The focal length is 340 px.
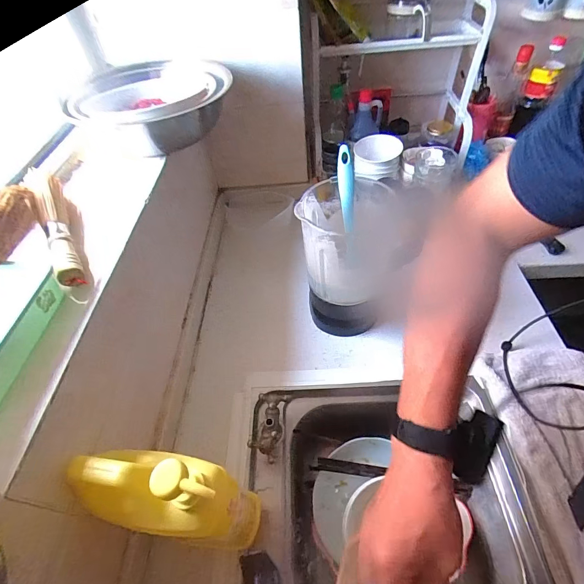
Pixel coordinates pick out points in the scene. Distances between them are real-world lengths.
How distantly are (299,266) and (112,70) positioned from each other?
0.536 meters

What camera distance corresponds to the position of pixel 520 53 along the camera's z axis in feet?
2.874

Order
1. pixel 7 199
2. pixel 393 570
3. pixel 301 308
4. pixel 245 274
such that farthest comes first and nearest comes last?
pixel 245 274 > pixel 301 308 > pixel 7 199 > pixel 393 570

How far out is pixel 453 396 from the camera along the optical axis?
313 mm

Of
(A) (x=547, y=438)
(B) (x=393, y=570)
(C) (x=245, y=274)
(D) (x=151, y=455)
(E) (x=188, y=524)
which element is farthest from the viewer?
(C) (x=245, y=274)

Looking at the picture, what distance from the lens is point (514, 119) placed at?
997 mm

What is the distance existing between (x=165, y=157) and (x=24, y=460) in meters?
0.505

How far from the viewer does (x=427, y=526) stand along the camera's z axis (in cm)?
28.7

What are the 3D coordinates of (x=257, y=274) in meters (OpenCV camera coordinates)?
(-0.081, -0.042, 0.802)

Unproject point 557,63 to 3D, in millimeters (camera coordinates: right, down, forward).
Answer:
(690, -592, 881)

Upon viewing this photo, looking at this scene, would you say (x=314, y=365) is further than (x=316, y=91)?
No

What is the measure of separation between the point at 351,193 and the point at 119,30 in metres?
0.598

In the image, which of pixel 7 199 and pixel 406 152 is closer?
pixel 7 199

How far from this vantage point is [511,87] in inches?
36.53

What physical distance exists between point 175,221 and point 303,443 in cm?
49.8

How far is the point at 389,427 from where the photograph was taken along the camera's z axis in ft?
2.077

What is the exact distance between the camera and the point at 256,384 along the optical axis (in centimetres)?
60.3

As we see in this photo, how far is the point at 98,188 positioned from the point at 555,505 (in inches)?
35.18

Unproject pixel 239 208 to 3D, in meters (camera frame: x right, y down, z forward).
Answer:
(-0.138, -0.220, 0.898)

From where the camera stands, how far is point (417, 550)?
282mm

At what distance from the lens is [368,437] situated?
59.1 cm

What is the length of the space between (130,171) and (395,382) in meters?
0.611

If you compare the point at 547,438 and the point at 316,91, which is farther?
the point at 316,91
